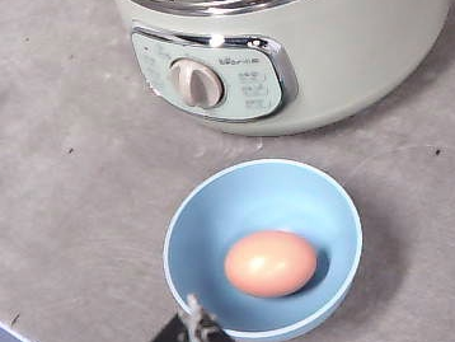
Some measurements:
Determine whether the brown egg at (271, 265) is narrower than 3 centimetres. nope
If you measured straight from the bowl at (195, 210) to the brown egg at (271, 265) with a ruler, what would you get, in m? 0.067 metres
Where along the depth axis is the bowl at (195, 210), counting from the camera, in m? 0.381 metres
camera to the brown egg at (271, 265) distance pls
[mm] 346 millimetres
